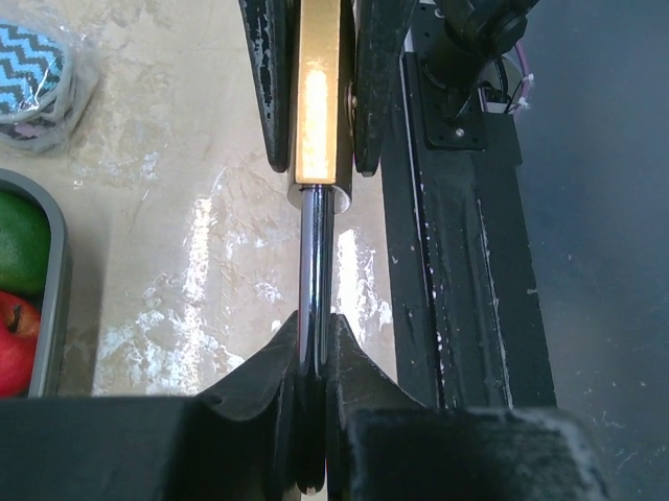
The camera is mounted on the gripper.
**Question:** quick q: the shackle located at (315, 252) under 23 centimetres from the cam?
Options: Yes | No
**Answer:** Yes

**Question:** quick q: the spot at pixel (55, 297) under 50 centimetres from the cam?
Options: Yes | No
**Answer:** Yes

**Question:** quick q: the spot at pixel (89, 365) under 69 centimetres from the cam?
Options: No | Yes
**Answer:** Yes

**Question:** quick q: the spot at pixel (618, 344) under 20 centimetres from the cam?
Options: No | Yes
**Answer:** No

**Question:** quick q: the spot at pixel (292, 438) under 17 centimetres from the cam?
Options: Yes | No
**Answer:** Yes

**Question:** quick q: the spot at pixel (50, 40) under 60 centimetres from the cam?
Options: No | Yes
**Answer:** Yes

